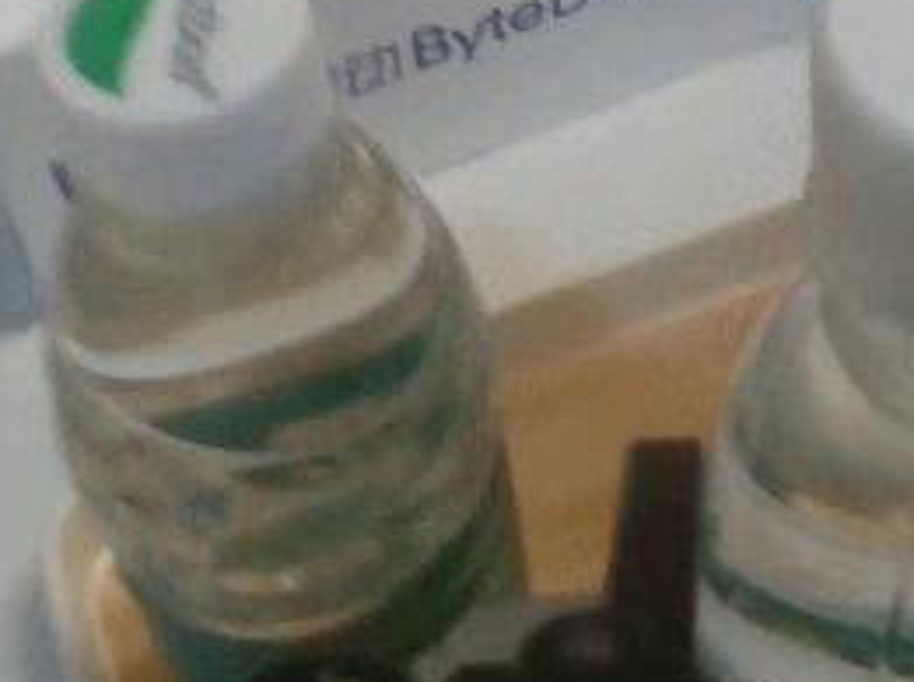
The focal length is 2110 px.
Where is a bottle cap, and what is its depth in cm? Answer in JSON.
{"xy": [180, 64], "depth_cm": 23.8}
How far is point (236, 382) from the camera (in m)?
0.259
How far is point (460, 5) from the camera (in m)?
0.437
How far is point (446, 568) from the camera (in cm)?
29.6
